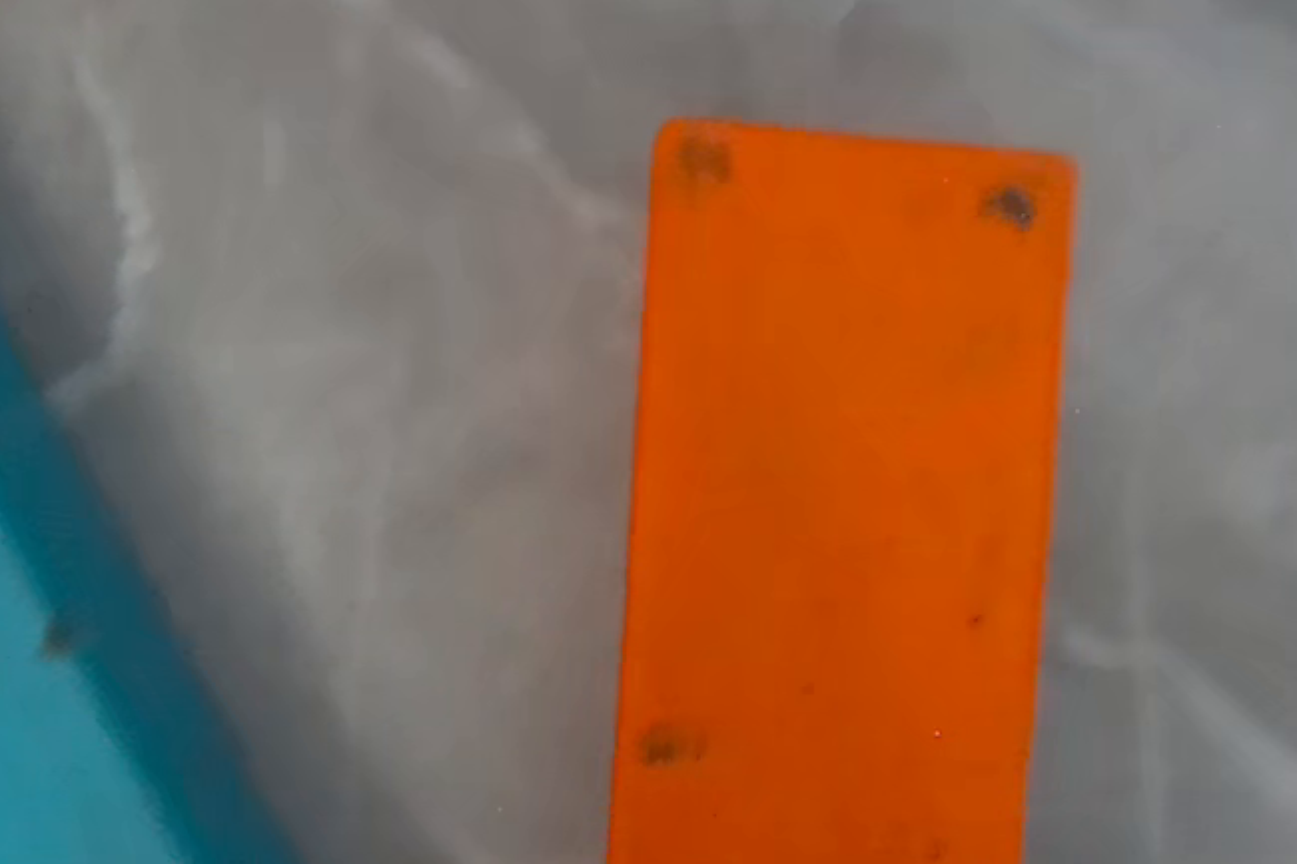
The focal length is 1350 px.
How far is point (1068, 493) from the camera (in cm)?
10.9
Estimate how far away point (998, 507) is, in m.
0.086
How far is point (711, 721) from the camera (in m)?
0.087
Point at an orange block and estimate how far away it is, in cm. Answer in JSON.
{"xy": [859, 268], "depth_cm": 8.5}
